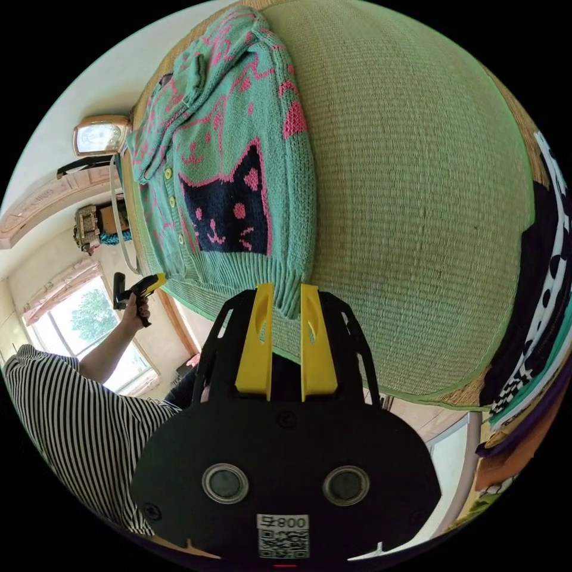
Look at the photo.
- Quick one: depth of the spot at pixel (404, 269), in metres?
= 0.119
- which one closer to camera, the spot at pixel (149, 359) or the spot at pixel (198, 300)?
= spot at pixel (198, 300)
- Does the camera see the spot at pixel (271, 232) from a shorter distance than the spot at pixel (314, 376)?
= no
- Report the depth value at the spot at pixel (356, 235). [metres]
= 0.130
